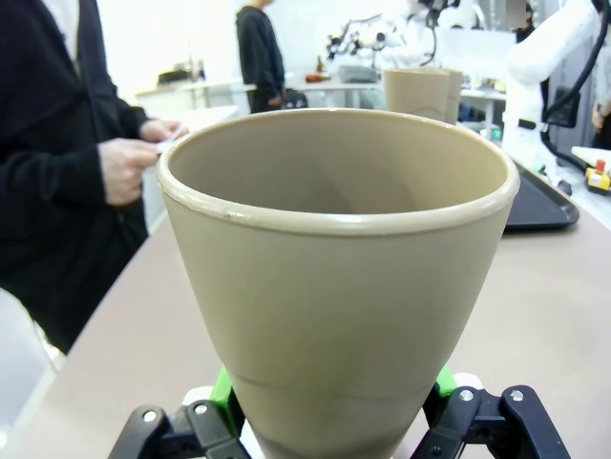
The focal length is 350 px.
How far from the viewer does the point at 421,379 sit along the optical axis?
0.078 metres

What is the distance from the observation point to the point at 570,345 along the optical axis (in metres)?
0.202

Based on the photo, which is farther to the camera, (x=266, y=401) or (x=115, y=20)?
(x=115, y=20)

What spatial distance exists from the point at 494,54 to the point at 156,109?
3.654 metres

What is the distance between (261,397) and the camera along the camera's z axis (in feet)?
0.271

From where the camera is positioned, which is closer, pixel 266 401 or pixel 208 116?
pixel 266 401

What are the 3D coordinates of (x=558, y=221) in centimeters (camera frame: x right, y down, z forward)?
(30.6, -1.6, 34.2)

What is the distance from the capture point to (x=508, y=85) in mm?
789

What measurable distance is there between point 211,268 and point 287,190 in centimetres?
5.4

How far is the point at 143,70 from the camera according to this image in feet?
12.949

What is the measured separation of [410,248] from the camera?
5.0 cm

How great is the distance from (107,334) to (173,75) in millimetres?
4892

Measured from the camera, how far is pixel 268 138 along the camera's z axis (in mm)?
102

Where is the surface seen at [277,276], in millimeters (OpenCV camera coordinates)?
(-4, 7, 55)

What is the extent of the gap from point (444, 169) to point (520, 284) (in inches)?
9.87

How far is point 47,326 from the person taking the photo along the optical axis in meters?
0.441

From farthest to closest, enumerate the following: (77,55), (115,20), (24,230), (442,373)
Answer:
(115,20), (77,55), (24,230), (442,373)

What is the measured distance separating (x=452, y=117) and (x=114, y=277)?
0.606 metres

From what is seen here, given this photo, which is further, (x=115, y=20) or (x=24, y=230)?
(x=115, y=20)

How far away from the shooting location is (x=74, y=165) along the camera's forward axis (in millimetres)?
355

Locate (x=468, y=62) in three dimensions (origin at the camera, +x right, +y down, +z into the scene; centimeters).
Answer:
(112.9, -119.0, 202.1)

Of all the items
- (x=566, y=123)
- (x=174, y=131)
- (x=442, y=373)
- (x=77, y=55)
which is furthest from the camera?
(x=566, y=123)

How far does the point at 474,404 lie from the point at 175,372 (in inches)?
7.77
